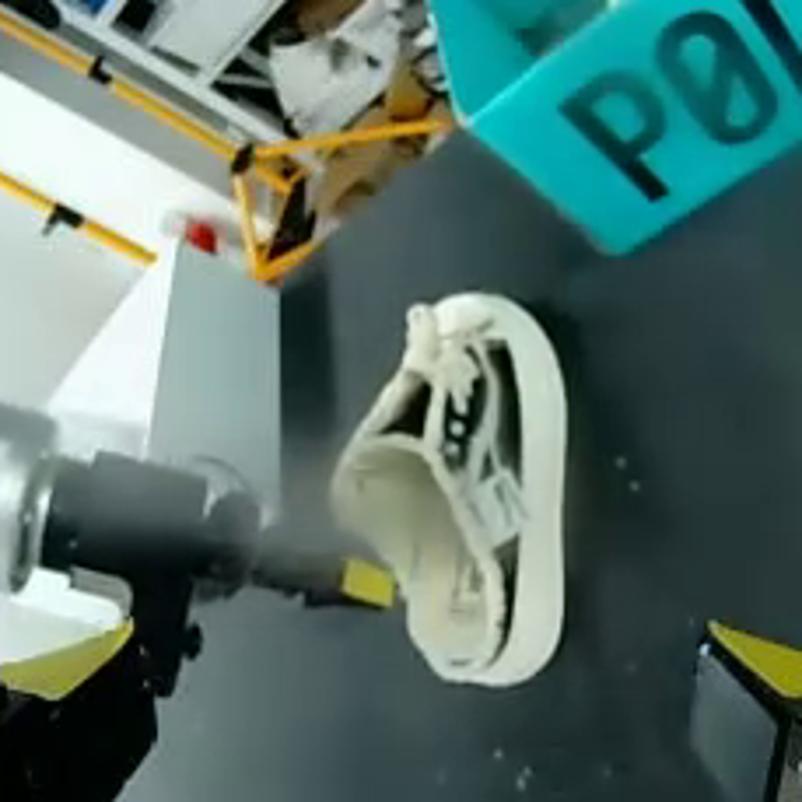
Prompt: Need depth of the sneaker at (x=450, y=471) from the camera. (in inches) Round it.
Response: 15 in

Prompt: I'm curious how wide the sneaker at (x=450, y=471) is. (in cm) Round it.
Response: 14 cm

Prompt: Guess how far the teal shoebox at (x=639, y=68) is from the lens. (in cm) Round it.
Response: 36 cm

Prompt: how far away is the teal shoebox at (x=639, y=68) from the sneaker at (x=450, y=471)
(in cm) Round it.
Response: 24 cm

